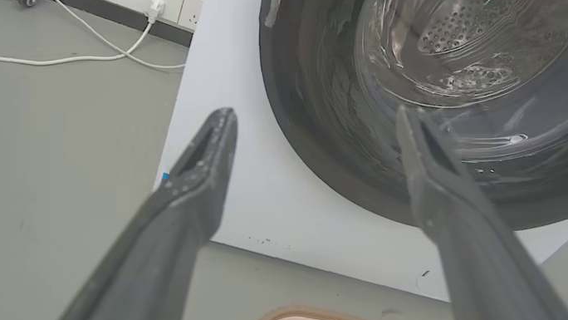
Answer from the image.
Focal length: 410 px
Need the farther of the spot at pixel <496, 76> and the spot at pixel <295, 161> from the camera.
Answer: spot at pixel <295, 161>
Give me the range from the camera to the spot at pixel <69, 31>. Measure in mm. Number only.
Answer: 1013
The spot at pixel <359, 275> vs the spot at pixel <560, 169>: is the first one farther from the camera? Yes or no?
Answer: yes
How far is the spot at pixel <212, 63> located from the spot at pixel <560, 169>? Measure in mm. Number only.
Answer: 435
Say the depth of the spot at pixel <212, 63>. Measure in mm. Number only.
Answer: 462
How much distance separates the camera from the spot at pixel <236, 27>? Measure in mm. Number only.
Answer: 428
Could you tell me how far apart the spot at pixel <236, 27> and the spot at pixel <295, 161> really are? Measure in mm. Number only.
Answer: 198
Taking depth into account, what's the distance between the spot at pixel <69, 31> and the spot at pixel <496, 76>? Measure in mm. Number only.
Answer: 985
